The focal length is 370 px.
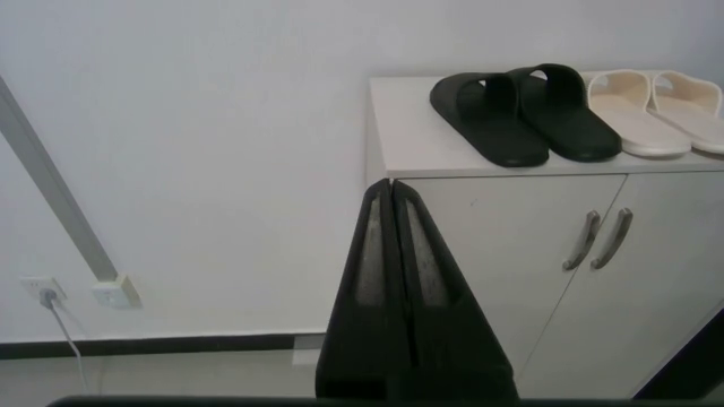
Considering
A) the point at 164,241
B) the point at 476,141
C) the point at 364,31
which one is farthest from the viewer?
the point at 164,241

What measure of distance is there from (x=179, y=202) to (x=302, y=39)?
38.9cm

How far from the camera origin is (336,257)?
2.667 ft

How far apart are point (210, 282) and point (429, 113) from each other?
63.7cm

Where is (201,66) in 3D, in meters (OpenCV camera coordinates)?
(-0.241, -0.219, 0.560)

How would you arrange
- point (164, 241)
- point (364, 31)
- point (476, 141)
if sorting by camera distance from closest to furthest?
1. point (476, 141)
2. point (364, 31)
3. point (164, 241)

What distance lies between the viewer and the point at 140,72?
560mm

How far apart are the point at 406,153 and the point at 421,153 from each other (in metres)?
0.015

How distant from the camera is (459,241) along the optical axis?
42.1 centimetres

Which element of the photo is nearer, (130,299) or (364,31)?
(364,31)

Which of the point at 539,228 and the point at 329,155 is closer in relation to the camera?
the point at 539,228

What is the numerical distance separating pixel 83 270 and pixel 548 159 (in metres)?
0.918

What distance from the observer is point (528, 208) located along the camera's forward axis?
1.315 feet

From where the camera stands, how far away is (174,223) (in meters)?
0.732

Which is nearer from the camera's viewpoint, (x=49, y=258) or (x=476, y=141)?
(x=476, y=141)

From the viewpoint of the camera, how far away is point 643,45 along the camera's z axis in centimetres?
60.1

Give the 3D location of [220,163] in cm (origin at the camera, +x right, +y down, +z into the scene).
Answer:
(-25.0, -8.1, 66.1)

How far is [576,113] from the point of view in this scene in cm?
43.1

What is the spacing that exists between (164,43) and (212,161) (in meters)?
0.200

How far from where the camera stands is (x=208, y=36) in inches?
21.15

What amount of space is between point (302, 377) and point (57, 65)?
32.94 inches

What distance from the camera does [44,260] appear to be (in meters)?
0.771

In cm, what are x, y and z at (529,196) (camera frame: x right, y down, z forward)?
(18.3, -1.3, 39.0)
